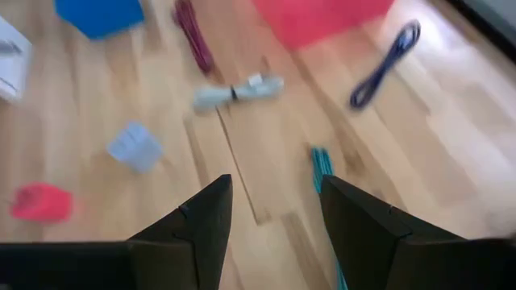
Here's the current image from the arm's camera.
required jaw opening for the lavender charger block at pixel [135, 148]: 5.1 cm
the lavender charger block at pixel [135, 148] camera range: 27.1 cm
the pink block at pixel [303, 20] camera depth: 31.0 cm
